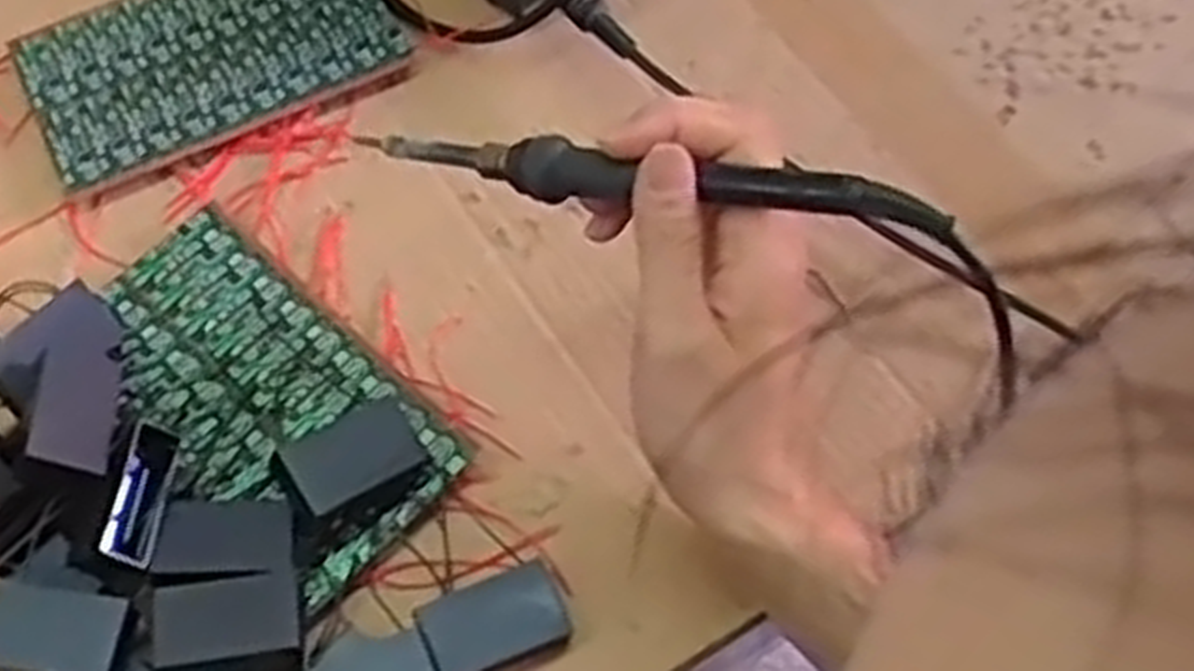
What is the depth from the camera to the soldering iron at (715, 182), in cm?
45.4
